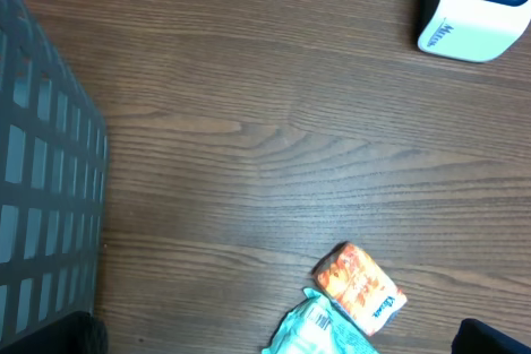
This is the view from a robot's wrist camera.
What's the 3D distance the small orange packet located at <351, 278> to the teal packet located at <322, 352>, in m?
0.072 m
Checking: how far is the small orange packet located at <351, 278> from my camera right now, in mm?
338 mm
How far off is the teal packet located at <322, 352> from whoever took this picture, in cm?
33.6 cm
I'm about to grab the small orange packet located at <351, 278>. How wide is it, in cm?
5.0 cm
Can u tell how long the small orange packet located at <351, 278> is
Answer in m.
0.081 m
